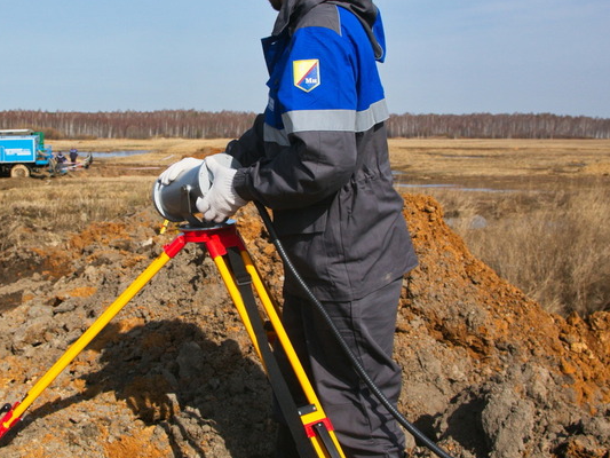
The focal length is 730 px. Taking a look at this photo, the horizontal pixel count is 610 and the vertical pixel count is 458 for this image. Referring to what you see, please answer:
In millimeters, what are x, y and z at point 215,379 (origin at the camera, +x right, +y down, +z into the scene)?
(-501, 830, 4045)

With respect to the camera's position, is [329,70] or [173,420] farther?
[173,420]

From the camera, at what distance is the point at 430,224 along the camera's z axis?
5.69 meters

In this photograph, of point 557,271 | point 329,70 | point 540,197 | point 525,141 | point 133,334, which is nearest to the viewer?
point 329,70

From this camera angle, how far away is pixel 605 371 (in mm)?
4601

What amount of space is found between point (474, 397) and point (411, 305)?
1129 millimetres

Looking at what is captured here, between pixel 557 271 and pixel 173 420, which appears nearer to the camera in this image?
pixel 173 420

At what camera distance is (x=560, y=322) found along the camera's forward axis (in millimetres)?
5199

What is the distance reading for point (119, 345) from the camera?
452cm

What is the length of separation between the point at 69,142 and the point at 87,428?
2580 inches

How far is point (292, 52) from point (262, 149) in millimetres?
612

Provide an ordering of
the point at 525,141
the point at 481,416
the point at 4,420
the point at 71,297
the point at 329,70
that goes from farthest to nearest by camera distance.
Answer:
the point at 525,141, the point at 71,297, the point at 481,416, the point at 4,420, the point at 329,70

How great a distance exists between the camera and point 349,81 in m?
2.39

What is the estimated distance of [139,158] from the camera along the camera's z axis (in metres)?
40.7

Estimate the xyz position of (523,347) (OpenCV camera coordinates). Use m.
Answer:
(1.28, 0.70, 4.64)

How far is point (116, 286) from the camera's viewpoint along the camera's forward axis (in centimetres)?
555

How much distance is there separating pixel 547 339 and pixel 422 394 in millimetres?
1084

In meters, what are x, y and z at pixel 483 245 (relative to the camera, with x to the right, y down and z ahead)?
(2.14, 0.19, 9.38)

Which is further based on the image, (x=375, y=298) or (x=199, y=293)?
(x=199, y=293)

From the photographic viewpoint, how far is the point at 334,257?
8.39 ft

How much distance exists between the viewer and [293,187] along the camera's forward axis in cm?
236

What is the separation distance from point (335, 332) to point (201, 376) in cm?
173

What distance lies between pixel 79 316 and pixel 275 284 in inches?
55.1
